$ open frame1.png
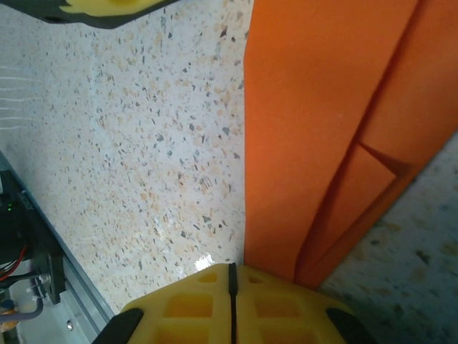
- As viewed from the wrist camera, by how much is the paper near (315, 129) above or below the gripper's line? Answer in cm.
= 5.3 up
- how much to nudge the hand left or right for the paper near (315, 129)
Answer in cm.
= 1.8 to the right
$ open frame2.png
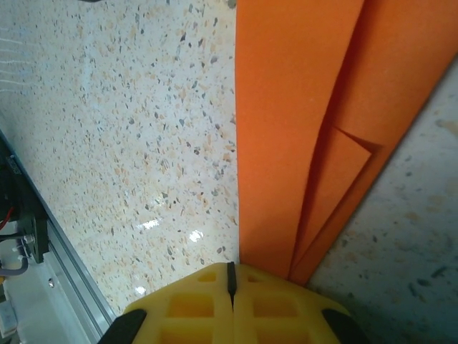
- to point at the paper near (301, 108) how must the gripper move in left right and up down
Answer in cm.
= 1.5 to the right and 5.7 up
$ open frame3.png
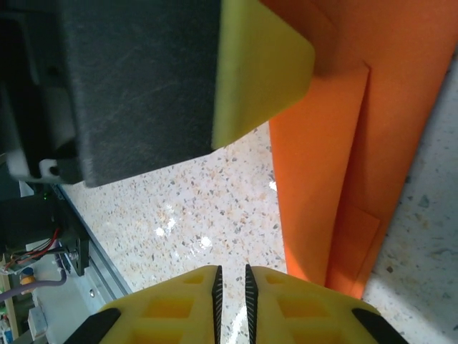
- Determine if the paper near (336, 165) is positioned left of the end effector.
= no
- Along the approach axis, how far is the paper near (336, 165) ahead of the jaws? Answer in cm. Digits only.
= 2.0
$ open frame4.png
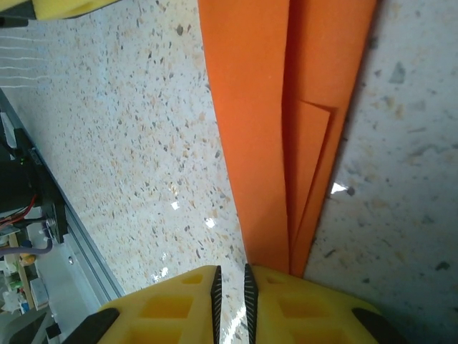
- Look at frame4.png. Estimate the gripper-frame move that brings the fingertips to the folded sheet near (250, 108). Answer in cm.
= 0.4 to the right, 5.5 up and 0.8 forward
